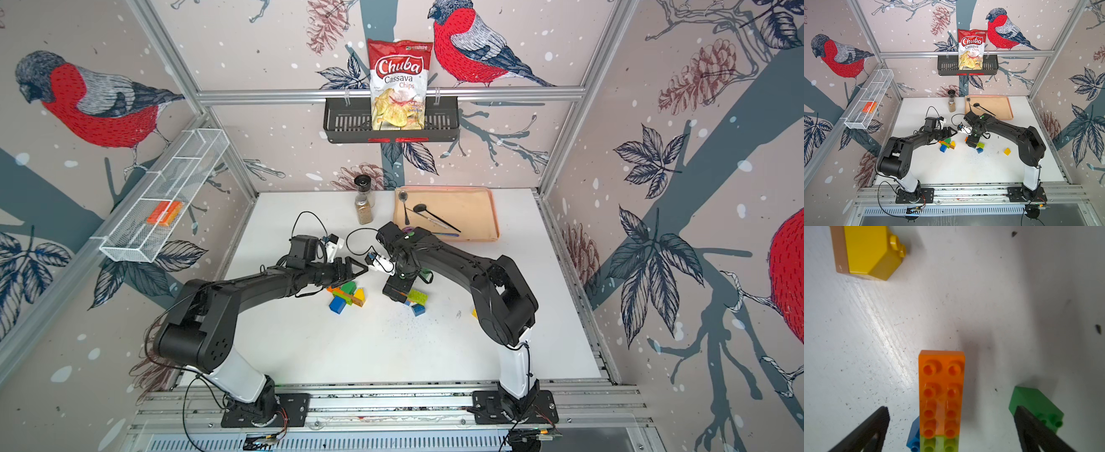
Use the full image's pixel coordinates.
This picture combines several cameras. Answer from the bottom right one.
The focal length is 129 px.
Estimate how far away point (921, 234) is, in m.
0.115
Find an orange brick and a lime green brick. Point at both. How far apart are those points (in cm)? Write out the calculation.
Orange brick: at (941, 384), depth ≈ 9.1 cm
Lime green brick: at (939, 445), depth ≈ 10.6 cm
Difference in the image plane ≈ 5.1 cm
Depth difference = 10.6 − 9.1 = 1.5 cm
Distance = √(difference in the image plane² + depth difference²) = √(5.1² + 1.5²) = 5.3 cm
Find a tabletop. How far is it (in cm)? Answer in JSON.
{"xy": [846, 344], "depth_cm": 13.9}
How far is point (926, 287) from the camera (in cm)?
12.7
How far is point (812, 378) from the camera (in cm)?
14.8
